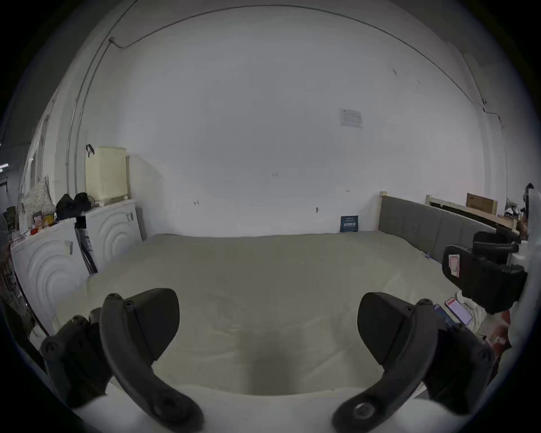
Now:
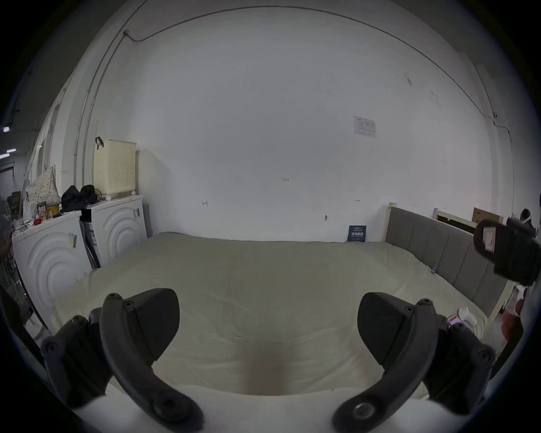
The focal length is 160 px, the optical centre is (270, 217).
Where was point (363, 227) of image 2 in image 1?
[355, 217]
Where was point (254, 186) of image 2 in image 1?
[243, 183]
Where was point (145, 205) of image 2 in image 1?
[138, 209]
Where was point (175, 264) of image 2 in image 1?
[170, 264]
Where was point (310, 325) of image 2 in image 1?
[303, 314]
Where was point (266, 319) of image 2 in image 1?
[259, 310]
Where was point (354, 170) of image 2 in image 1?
[342, 161]
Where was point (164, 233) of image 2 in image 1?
[158, 235]
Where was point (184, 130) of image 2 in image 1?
[172, 132]
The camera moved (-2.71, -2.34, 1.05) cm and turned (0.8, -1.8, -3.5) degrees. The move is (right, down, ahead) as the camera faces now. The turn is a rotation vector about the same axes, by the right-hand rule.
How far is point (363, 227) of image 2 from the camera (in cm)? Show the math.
Same point in image 1: (355, 217)
Lens distortion: too large to triangulate
Estimated depth ≈ 124.0 cm
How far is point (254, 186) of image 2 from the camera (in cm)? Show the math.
Same point in image 1: (243, 183)
Lens distortion: small
Without the rotation = (243, 183) rotated by (-0.8, 1.8, 3.5) degrees = (250, 184)
Parallax in x = 250 − 254 = -4 px, too small to triangulate
Estimated depth ≈ 118.5 cm
